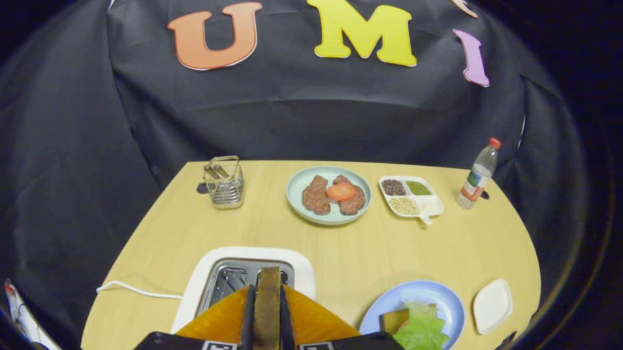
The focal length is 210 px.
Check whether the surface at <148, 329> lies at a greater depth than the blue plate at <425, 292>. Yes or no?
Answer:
No
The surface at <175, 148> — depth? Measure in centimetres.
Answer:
Around 69.4 centimetres
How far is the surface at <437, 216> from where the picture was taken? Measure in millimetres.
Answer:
Around 456 millimetres
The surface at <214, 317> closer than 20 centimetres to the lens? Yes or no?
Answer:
Yes
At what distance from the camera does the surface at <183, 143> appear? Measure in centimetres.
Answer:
Around 68.4 centimetres
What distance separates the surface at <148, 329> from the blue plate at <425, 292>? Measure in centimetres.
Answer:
Around 46.7 centimetres
